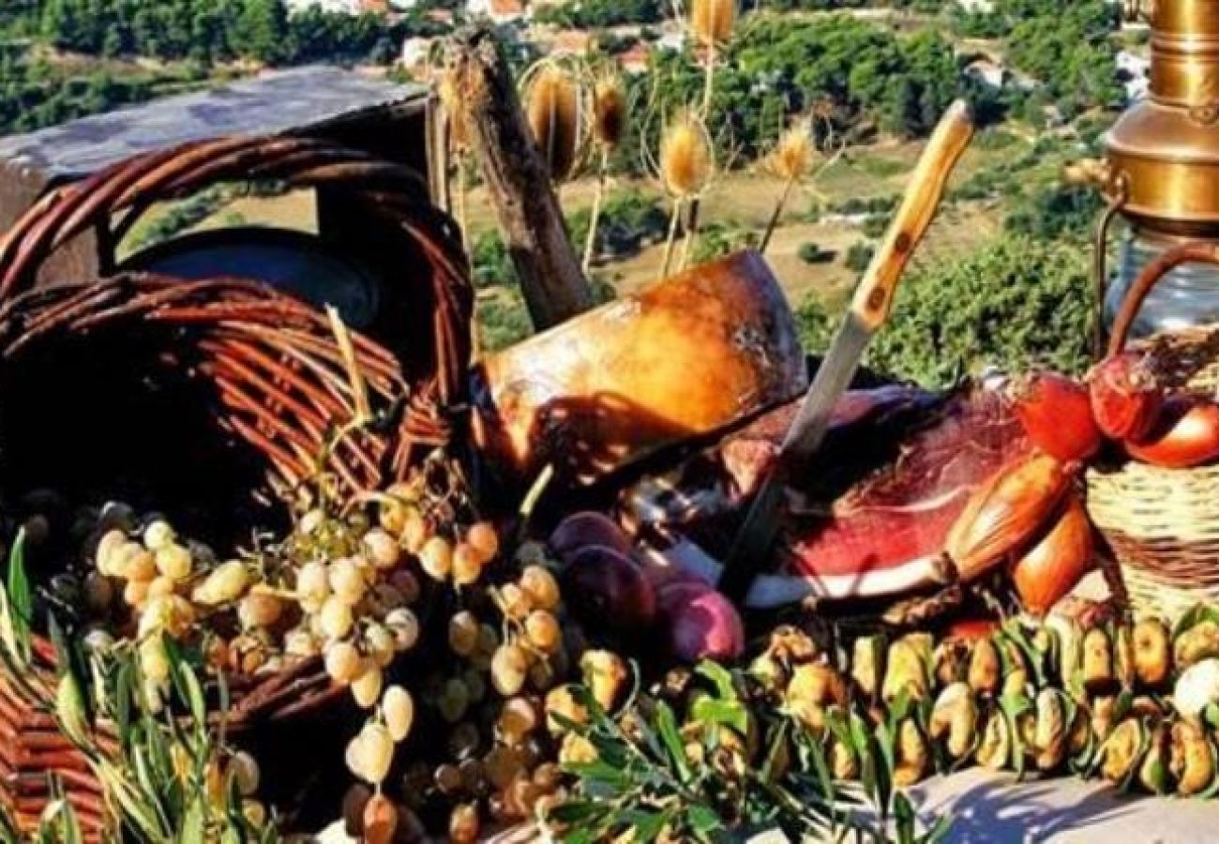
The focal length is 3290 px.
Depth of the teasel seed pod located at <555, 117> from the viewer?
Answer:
1.97 metres
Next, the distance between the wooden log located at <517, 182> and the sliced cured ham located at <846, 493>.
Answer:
0.28 metres
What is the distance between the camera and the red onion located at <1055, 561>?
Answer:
1.64 metres
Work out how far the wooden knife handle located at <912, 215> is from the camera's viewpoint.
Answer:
1.66 metres
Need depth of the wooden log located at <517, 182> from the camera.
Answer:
1.84 metres
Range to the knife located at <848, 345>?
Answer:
1.67 metres
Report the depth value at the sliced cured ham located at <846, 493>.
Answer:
1.69 metres
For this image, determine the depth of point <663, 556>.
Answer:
1.67 metres
